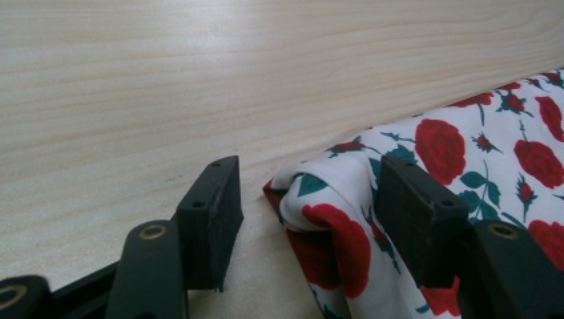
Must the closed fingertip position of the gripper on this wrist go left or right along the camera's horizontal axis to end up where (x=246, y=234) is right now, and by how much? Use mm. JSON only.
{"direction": "left", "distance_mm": 23}

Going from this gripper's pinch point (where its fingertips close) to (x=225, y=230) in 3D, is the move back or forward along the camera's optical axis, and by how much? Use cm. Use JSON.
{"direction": "back", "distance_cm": 3.5}

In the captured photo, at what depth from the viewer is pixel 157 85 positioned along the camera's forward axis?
13.1cm

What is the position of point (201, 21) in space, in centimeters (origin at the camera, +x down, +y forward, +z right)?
(-7.6, 15.9, -4.5)

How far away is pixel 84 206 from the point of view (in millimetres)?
100

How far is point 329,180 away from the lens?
8.0 centimetres

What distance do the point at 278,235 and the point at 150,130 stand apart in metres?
0.068

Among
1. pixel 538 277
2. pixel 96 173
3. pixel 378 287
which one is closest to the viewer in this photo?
pixel 538 277

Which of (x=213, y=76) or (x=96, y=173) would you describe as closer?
(x=96, y=173)

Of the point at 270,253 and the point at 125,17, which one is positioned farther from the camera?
the point at 125,17

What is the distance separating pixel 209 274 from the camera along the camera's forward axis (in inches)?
2.71

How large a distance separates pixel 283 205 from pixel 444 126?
0.354 feet

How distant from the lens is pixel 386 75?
18.0 centimetres

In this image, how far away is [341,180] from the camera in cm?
8.3

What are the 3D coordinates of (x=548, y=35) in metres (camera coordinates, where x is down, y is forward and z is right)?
(-0.120, 0.277, 0.256)

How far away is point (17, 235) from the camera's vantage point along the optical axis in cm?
9.1

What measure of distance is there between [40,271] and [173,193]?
0.148ft

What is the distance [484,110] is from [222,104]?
0.146m

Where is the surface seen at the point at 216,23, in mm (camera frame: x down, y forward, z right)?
(-77, 161, -37)

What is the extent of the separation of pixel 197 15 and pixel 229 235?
0.436 feet

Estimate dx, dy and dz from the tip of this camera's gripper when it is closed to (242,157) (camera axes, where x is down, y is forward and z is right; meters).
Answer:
(-0.008, 0.012, -0.027)

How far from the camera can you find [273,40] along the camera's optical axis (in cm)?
16.7

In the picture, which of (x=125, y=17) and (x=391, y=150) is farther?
(x=125, y=17)

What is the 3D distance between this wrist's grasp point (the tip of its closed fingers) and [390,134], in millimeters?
40

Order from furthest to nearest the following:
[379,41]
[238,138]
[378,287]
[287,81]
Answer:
[379,41]
[287,81]
[238,138]
[378,287]

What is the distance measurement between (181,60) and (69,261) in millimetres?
98

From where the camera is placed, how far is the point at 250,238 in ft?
0.361
